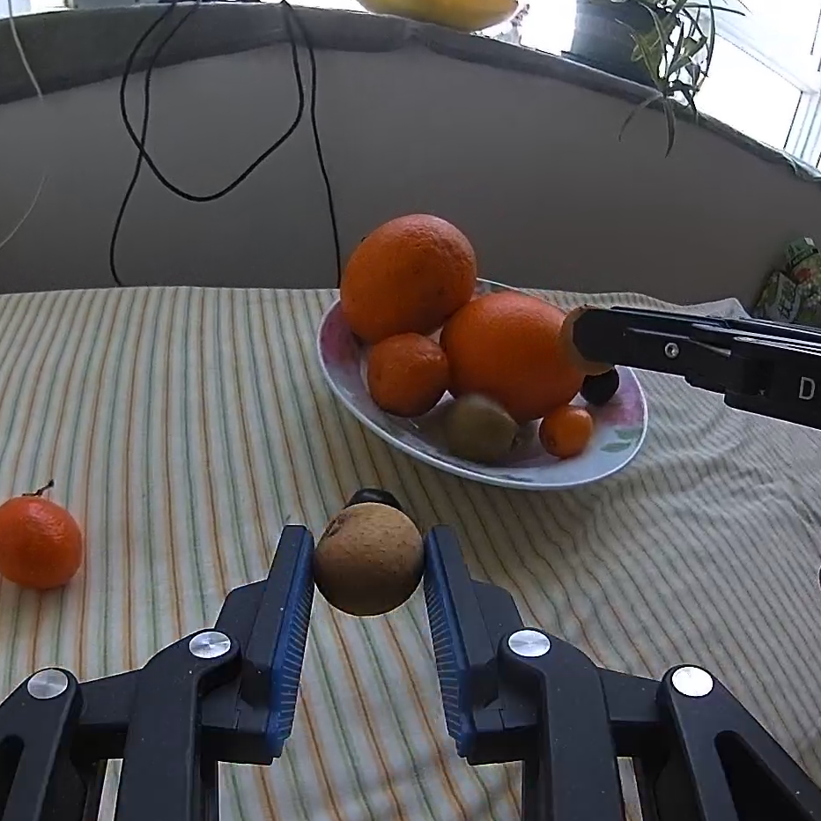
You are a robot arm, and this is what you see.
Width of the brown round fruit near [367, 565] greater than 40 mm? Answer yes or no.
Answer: No
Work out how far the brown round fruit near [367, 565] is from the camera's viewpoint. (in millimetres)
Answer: 106 mm
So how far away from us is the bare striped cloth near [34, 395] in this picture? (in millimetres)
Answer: 246 mm
